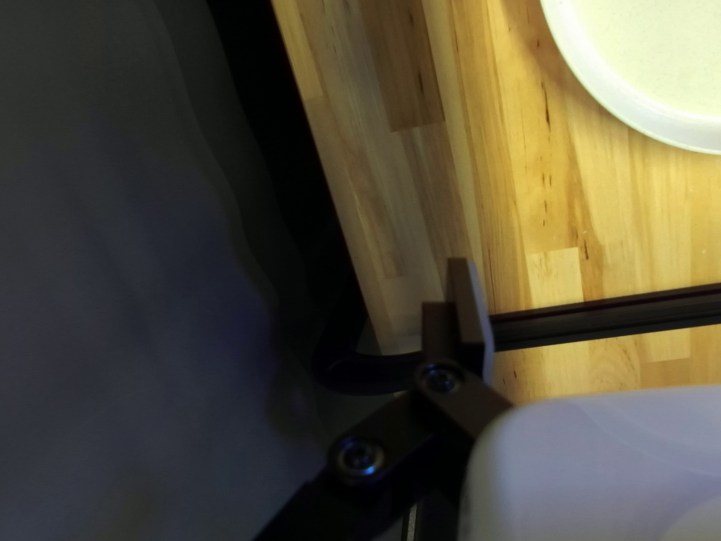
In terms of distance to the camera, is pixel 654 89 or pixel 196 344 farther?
pixel 196 344

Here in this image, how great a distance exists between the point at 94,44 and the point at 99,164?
0.073m

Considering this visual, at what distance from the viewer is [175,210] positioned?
376mm

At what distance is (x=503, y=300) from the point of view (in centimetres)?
37.2

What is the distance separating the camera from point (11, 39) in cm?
28.2

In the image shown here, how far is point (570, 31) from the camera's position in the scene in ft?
0.919

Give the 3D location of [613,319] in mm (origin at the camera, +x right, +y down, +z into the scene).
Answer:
(170, 33, 345)

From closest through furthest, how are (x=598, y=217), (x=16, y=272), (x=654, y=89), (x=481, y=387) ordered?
(x=481, y=387)
(x=16, y=272)
(x=654, y=89)
(x=598, y=217)

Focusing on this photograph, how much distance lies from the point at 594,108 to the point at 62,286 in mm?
308

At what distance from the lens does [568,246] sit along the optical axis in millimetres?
346

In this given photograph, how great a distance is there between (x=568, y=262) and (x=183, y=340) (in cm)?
26.3

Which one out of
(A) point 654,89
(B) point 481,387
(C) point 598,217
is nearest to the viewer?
(B) point 481,387

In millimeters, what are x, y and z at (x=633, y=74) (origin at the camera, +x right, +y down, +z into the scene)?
(153, -110, 290)

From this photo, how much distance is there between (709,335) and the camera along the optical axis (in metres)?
0.358

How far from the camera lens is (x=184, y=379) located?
0.359 m

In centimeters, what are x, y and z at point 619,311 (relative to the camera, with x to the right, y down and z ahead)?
(17.5, 2.8, 34.7)

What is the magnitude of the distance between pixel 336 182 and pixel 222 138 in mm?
130

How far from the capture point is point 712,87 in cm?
28.6

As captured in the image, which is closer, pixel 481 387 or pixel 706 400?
pixel 706 400

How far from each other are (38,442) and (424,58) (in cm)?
28.2

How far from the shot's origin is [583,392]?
1.300 ft

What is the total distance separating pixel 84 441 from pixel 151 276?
10.3 cm

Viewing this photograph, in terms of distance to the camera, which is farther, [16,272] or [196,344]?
[196,344]
